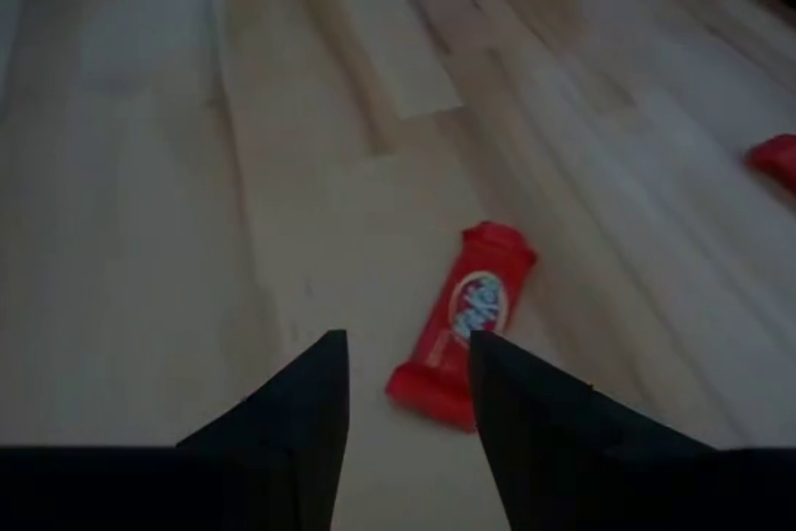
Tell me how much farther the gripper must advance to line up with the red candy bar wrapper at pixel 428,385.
Approx. 2.3 in.
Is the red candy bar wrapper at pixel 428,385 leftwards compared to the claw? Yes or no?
No.
